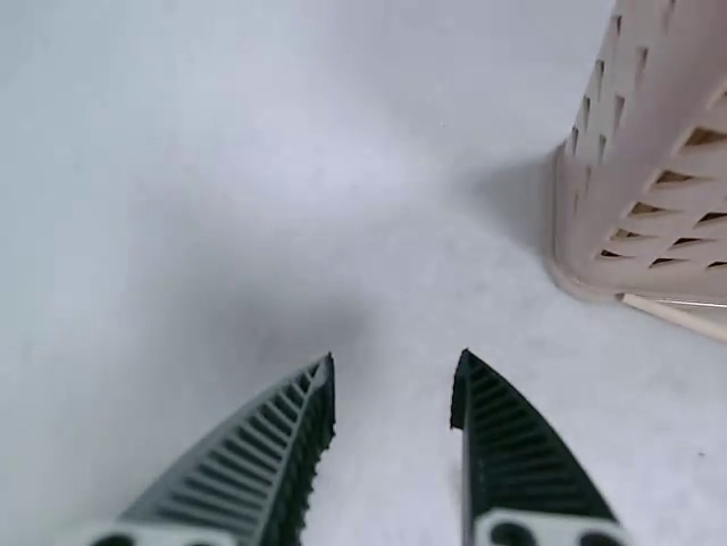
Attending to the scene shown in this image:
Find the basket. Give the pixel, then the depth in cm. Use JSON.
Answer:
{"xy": [660, 149], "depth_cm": 10.7}

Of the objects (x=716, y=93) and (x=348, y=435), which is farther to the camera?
(x=348, y=435)

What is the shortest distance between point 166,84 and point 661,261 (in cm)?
22.4

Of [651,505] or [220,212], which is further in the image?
[220,212]

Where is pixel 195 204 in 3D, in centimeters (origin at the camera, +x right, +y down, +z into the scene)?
(-7.3, -3.0, 22.3)

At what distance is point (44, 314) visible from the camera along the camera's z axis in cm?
21.4

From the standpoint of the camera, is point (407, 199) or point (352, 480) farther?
point (407, 199)

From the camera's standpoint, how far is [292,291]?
0.203m

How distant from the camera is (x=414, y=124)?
0.221 m

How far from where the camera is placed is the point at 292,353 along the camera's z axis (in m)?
0.194

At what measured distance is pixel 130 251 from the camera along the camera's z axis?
0.219 meters

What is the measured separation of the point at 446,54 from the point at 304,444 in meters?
0.192

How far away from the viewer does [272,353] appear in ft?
0.641

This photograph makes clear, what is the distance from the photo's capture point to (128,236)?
22.2 centimetres

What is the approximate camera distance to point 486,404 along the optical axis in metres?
0.110

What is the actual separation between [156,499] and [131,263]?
0.504ft

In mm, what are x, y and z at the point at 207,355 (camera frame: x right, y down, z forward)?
(-60, 32, 198)

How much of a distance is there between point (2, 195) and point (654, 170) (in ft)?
0.867
